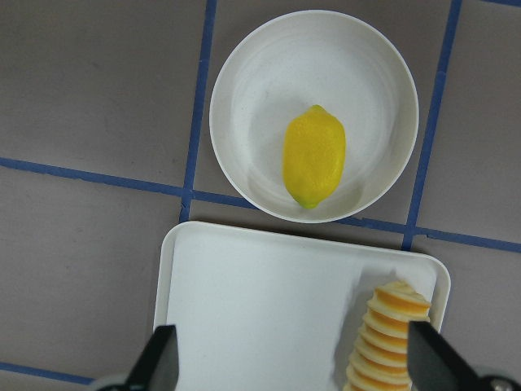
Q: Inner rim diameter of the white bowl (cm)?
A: 19.0
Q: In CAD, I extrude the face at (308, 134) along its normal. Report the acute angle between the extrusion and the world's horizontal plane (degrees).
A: 69
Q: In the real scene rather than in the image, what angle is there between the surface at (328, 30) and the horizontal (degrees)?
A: 44
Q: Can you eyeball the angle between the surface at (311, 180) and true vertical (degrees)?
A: 72
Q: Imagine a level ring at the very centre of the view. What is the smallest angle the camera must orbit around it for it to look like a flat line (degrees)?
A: 80
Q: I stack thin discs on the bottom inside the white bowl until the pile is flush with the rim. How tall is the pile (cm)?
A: 2.4
